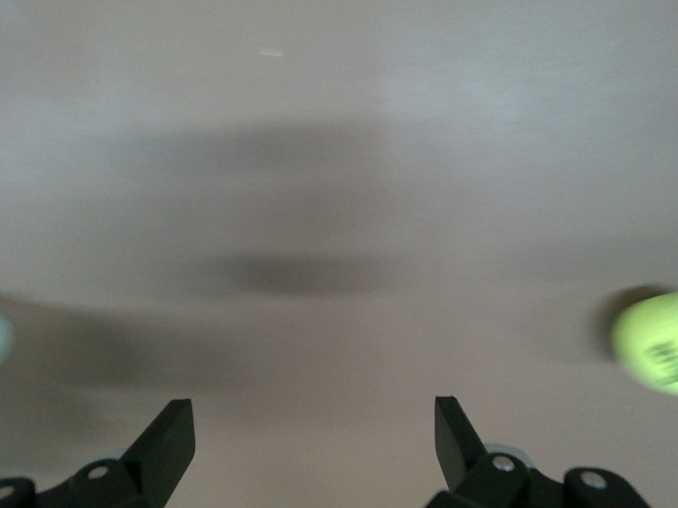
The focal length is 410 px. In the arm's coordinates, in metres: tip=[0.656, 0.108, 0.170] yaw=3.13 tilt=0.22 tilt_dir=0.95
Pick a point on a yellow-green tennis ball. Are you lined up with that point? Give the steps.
Yellow-green tennis ball: at (646, 328)
Where the gripper would land: (352, 268)
Gap right in the picture ≈ 0.205 m
Gap up in the picture ≈ -0.026 m
Picture right, in the arm's axes = (cos(yaw), sin(yaw)) = (cos(3.13), sin(3.13)) = (-1.000, 0.012)
Picture up, in the arm's axes = (-sin(yaw), cos(yaw)) = (-0.012, -1.000)
Move = gap right × picture right + gap up × picture up = 0.205 × (-1.000, 0.012) + (-0.026) × (-0.012, -1.000) = (-0.205, 0.028) m
Goal = tip + move = (0.656, 0.108) + (-0.205, 0.028) = (0.451, 0.136) m
Distance to move = √((-0.205)² + 0.028²) = 0.207 m
Lined up (within 0.02 m)? 0.207 ≥ 0.02, so no
